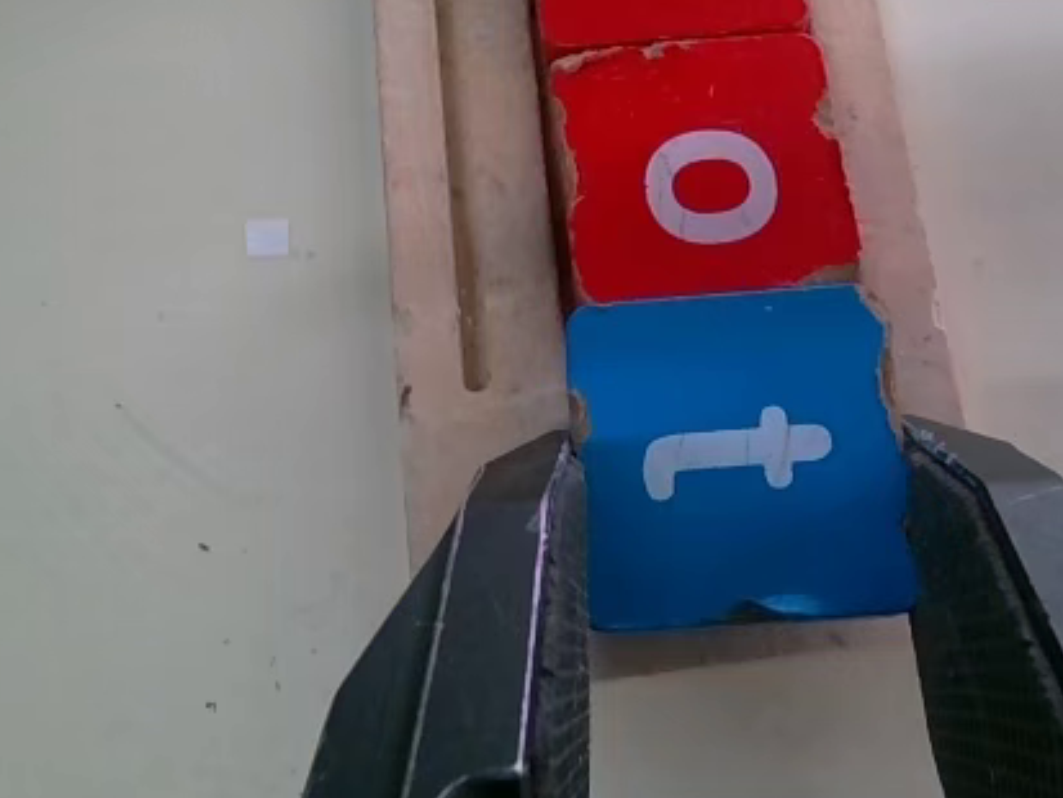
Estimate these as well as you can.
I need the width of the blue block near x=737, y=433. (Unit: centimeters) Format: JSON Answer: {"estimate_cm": 2.9}
